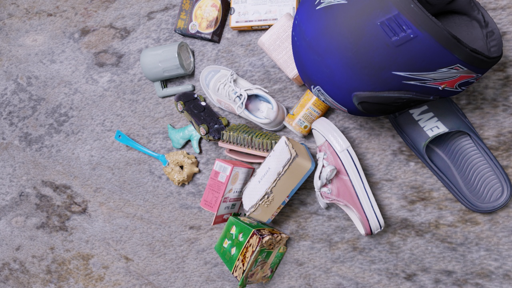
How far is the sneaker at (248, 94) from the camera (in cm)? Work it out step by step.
Edges: (200, 75), (285, 117)
Actual size across the view ~ 20.8 cm
Apparent size = sqrt((285 - 200)**2 + (117 - 75)**2) = 95 px
Focal length ~ 370 px
Depth = focal length * actual size / apparent size = 370 * 20.8 / 95 = 81.0 cm
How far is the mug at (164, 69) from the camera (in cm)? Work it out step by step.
Edges: (142, 70), (194, 59)
Actual size across the view ~ 13.1 cm
Apparent size = sqrt((194 - 142)**2 + (70 - 59)**2) = 53 px
Depth = focal length * actual size / apparent size = 370 * 13.1 / 53 = 91.5 cm
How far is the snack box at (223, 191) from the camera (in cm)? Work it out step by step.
Edges: (236, 160), (212, 225)
Actual size across the view ~ 14.4 cm
Apparent size = sqrt((236 - 212)**2 + (225 - 160)**2) = 69 px
Depth = focal length * actual size / apparent size = 370 * 14.4 / 69 = 77.2 cm
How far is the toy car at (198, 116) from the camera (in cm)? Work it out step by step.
Edges: (175, 95), (220, 137)
Actual size across the view ~ 14.3 cm
Apparent size = sqrt((220 - 175)**2 + (137 - 95)**2) = 62 px
Depth = focal length * actual size / apparent size = 370 * 14.3 / 62 = 85.3 cm
